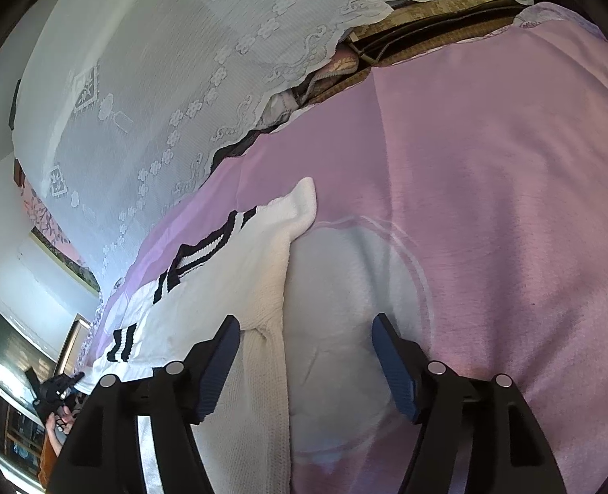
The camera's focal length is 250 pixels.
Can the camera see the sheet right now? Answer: yes
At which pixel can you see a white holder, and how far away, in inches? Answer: I can't find the white holder in this picture.
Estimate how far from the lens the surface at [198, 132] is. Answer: 22.0 inches
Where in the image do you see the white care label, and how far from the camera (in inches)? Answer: I don't see a white care label.
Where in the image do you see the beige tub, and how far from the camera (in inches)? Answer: I'd need a view that shows the beige tub, and this one doesn't.
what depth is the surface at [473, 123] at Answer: 5.3 inches
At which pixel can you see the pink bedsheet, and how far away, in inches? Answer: [486, 183], 4.2 inches
